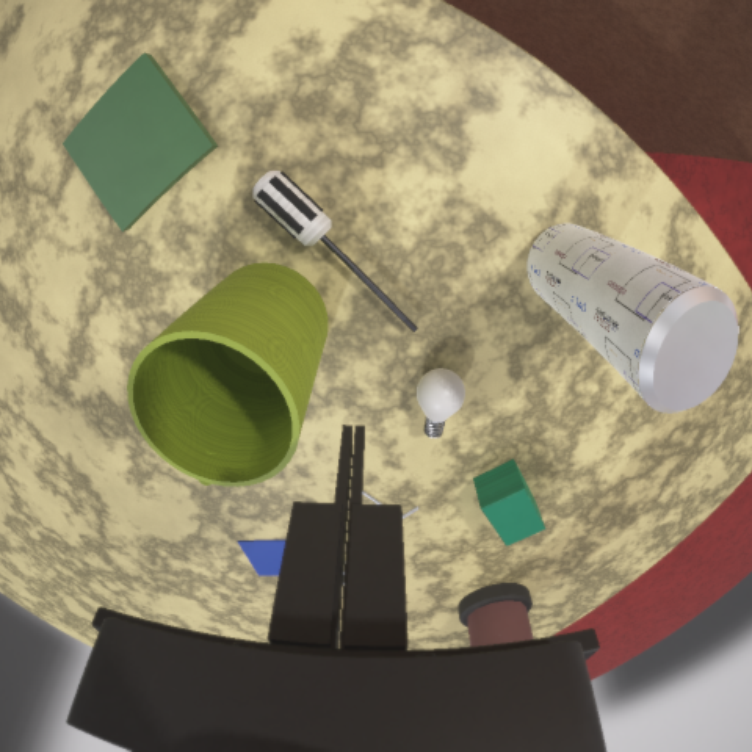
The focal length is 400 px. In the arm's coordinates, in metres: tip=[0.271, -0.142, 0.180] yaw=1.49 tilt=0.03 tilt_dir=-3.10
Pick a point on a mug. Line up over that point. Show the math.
Mug: pixel (223, 389)
Where the gripper would land: (364, 312)
Error right in the picture ≈ -0.085 m
Error up in the picture ≈ -0.036 m
Picture right, in the arm's axes = (cos(yaw), sin(yaw)) = (cos(1.49), sin(1.49)) = (0.081, 0.997)
Picture up, in the arm's axes = (-sin(yaw), cos(yaw)) = (-0.997, 0.081)
Move = error right × picture right + error up × picture up = -0.085 × (0.081, 0.997) + (-0.036) × (-0.997, 0.081) = (0.029, -0.088) m
Target = tip + move = (0.271, -0.142) + (0.029, -0.088) = (0.300, -0.230) m
Distance to move = √(0.029² + (-0.088)²) = 0.093 m
Lined up to begin with (within 0.02 m)? 0.093 ≥ 0.02, so no
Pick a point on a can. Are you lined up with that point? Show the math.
Can: pixel (638, 314)
Where the gripper would land: (364, 312)
Error right in the picture ≈ 0.101 m
Error up in the picture ≈ 0.049 m
Picture right, in the arm's axes = (cos(yaw), sin(yaw)) = (cos(1.49), sin(1.49)) = (0.081, 0.997)
Picture up, in the arm's axes = (-sin(yaw), cos(yaw)) = (-0.997, 0.081)
Move = error right × picture right + error up × picture up = 0.101 × (0.081, 0.997) + 0.049 × (-0.997, 0.081) = (-0.041, 0.105) m
Target = tip + move = (0.271, -0.142) + (-0.041, 0.105) = (0.230, -0.037) m
Distance to move = √((-0.041)² + 0.105²) = 0.113 m
Lined up (within 0.02 m)? 0.113 ≥ 0.02, so no
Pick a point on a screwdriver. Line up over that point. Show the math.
Screwdriver: pixel (309, 224)
Where the gripper would land: (364, 312)
Error right in the picture ≈ -0.029 m
Error up in the picture ≈ 0.059 m
Picture right, in the arm's axes = (cos(yaw), sin(yaw)) = (cos(1.49), sin(1.49)) = (0.081, 0.997)
Picture up, in the arm's axes = (-sin(yaw), cos(yaw)) = (-0.997, 0.081)
Move = error right × picture right + error up × picture up = -0.029 × (0.081, 0.997) + 0.059 × (-0.997, 0.081) = (-0.061, -0.024) m
Target = tip + move = (0.271, -0.142) + (-0.061, -0.024) = (0.210, -0.166) m
Distance to move = √((-0.061)² + (-0.024)²) = 0.066 m
Lined up to begin with (within 0.02 m)? 0.066 ≥ 0.02, so no
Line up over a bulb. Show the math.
Bulb: pixel (439, 398)
Where the gripper would land: (364, 312)
Error right in the picture ≈ 0.047 m
Error up in the picture ≈ -0.043 m
Picture right, in the arm's axes = (cos(yaw), sin(yaw)) = (cos(1.49), sin(1.49)) = (0.081, 0.997)
Picture up, in the arm's axes = (-sin(yaw), cos(yaw)) = (-0.997, 0.081)
Move = error right × picture right + error up × picture up = 0.047 × (0.081, 0.997) + (-0.043) × (-0.997, 0.081) = (0.047, 0.043) m
Target = tip + move = (0.271, -0.142) + (0.047, 0.043) = (0.318, -0.099) m
Distance to move = √(0.047² + 0.043²) = 0.064 m
Lined up to begin with (within 0.02 m)? 0.064 ≥ 0.02, so no
